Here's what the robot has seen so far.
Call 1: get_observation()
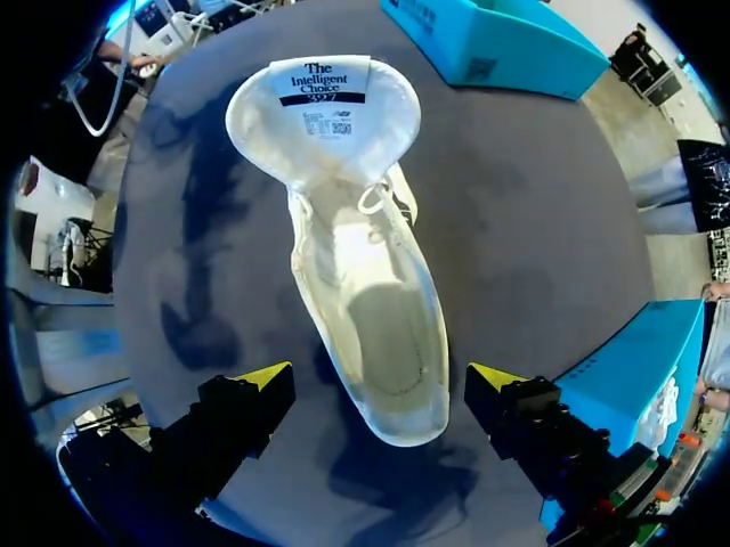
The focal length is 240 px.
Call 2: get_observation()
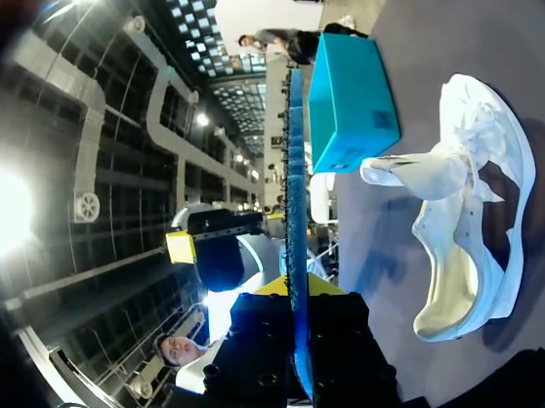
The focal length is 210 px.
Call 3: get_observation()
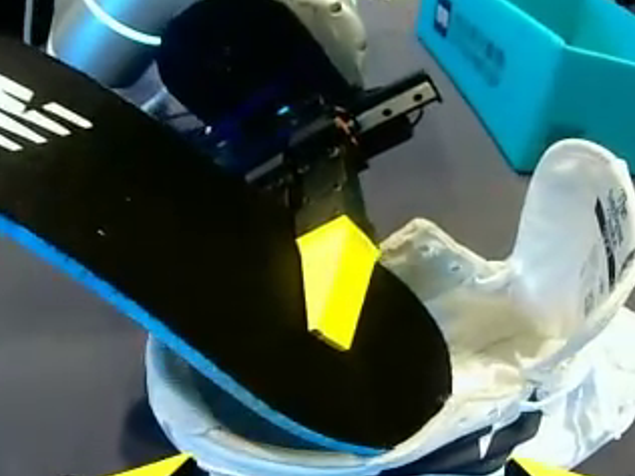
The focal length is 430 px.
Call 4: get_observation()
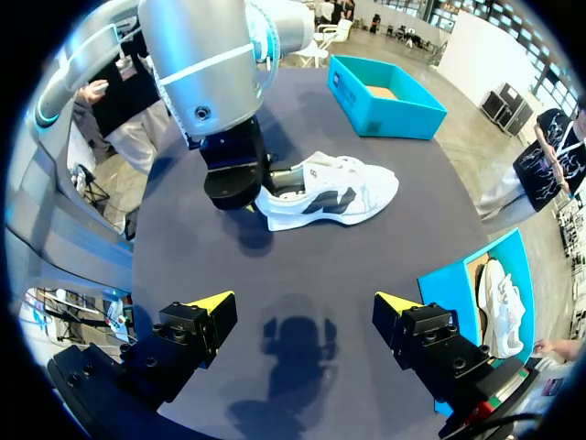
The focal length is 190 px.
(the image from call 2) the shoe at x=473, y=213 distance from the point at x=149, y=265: 604 cm.
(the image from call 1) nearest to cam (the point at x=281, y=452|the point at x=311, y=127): The point at x=311, y=127.
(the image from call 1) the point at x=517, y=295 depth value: 23 cm.
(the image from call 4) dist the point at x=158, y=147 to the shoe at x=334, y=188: 61 cm.
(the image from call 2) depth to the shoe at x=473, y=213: 10 cm.
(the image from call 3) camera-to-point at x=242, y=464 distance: 15 cm.
